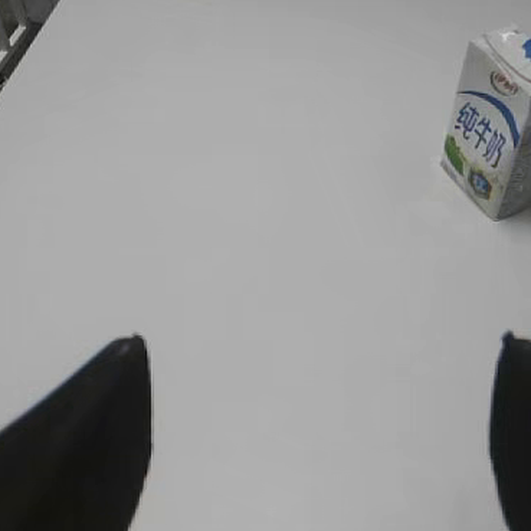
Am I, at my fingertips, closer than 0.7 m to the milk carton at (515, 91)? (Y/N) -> Y
